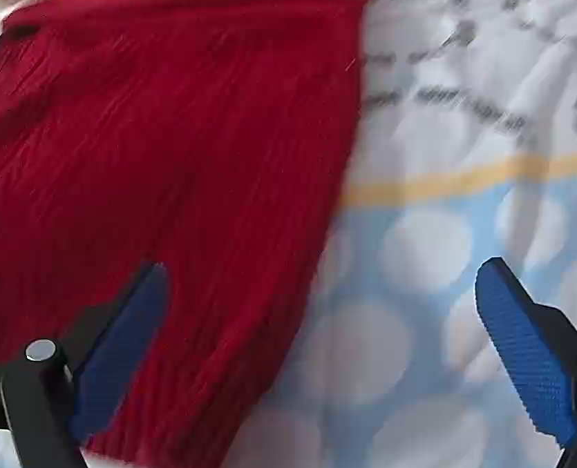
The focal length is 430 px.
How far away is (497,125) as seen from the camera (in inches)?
9.68

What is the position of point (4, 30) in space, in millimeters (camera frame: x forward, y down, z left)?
(369, -212, 335)

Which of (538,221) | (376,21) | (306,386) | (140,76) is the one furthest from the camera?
(376,21)

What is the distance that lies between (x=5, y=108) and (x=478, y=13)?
1.441ft

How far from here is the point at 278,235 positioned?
20.8cm

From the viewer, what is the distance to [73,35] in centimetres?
35.1

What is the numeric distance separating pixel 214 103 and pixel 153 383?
0.588ft

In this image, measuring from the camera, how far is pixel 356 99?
26.3cm

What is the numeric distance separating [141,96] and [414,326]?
0.238m

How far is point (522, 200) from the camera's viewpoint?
210 mm

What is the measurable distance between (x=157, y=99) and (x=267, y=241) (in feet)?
0.477

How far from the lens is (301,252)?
0.660 feet

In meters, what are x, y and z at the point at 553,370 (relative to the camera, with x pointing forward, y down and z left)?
(0.069, 0.029, -0.050)

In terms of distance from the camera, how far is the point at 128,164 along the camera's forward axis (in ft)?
0.807

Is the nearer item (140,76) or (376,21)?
(140,76)

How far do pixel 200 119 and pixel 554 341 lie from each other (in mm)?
238

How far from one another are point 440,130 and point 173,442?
22.8 cm

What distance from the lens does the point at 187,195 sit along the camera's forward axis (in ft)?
0.745

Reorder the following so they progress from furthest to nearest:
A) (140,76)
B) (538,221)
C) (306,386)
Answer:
(140,76) → (538,221) → (306,386)

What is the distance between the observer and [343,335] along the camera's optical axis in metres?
0.183

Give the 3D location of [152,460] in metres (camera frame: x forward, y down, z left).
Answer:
(0.145, 0.091, 0.053)

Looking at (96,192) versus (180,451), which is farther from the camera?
(96,192)
